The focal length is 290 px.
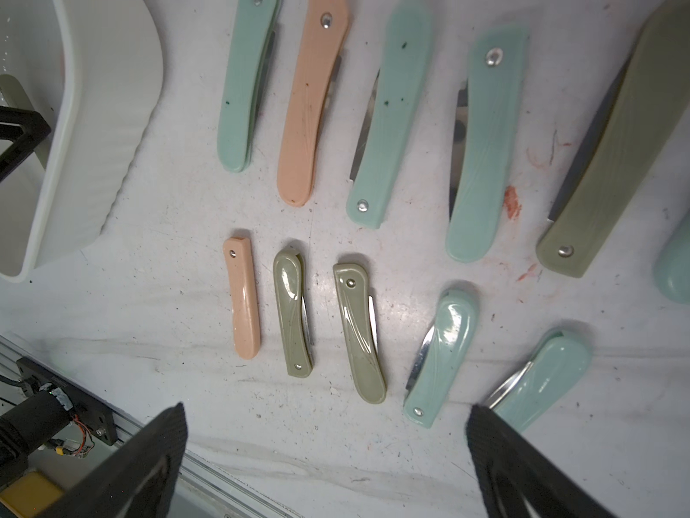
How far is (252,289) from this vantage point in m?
0.214

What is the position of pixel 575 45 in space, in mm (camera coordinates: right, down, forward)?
(92, -80, 124)

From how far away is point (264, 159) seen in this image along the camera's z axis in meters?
0.182

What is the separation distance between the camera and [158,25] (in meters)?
0.173

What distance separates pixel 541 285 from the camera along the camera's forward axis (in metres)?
0.158

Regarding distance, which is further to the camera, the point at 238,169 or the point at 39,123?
the point at 39,123

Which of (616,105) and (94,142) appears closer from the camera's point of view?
(616,105)

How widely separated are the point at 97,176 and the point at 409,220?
0.700ft

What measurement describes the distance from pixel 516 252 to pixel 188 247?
0.753 ft

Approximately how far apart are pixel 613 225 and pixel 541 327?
0.059 meters

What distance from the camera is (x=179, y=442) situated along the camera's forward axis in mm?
88

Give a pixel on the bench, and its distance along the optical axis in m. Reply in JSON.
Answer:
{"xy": [326, 448], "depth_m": 0.258}

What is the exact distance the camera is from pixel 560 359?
6.27 inches

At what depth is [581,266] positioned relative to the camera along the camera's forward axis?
0.142 meters

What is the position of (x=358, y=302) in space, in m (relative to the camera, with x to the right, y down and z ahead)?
(0.008, 0.026, 0.186)

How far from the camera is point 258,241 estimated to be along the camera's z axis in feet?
0.674

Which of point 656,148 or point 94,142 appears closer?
point 656,148

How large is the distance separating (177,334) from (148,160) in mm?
153
